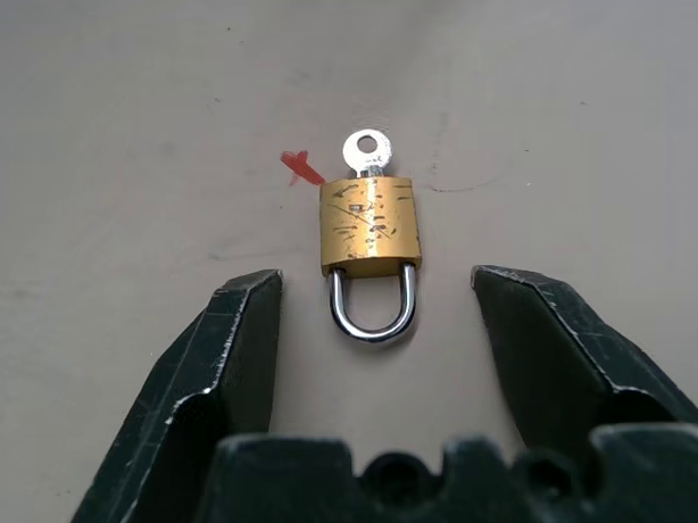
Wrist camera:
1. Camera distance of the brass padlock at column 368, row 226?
About 10.3 centimetres.
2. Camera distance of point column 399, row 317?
About 9.9 centimetres.
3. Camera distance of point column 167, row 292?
About 10.9 centimetres.
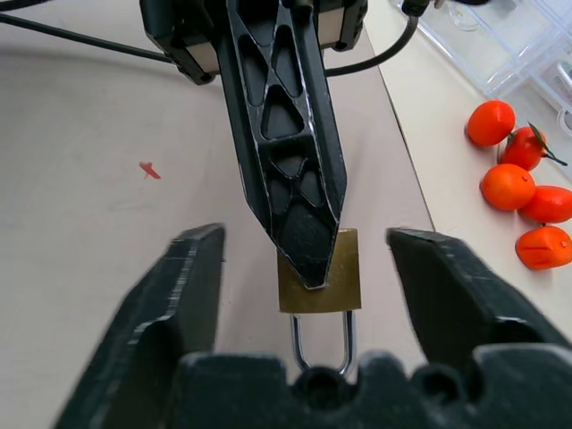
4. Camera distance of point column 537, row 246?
About 29.0 centimetres.
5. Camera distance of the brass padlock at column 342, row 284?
About 10.6 centimetres.
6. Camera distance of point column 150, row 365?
About 6.2 centimetres.
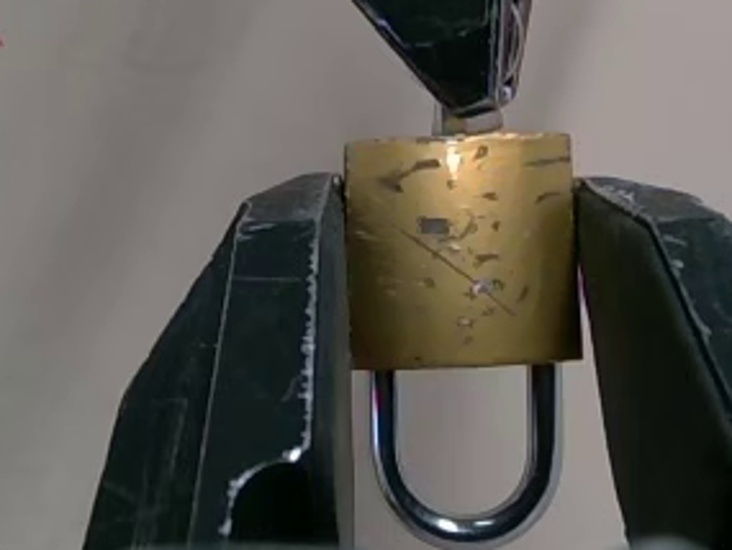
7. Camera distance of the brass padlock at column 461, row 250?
About 10.1 centimetres.
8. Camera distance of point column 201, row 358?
About 7.2 centimetres.
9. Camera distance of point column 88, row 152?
About 20.8 centimetres.
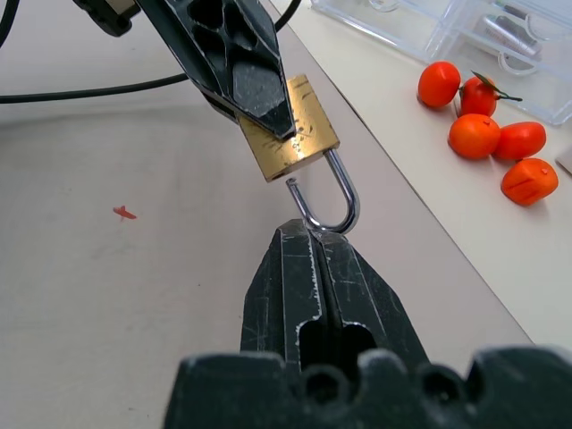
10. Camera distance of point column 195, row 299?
About 20.2 centimetres.
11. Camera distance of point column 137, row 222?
About 22.0 centimetres.
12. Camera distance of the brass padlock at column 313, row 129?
About 10.8 centimetres.
